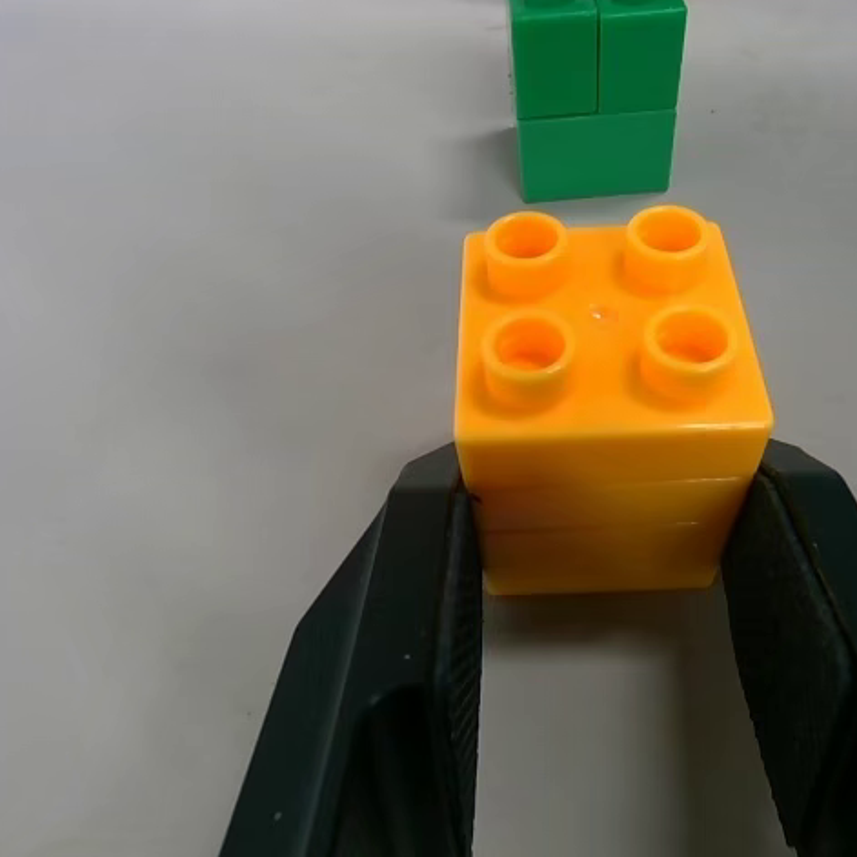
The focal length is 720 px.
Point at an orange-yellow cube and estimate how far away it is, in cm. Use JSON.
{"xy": [610, 392], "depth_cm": 7.6}
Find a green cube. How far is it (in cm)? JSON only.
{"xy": [608, 82], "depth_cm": 14.1}
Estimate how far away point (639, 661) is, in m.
0.09
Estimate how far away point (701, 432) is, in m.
0.07
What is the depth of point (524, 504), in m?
0.08
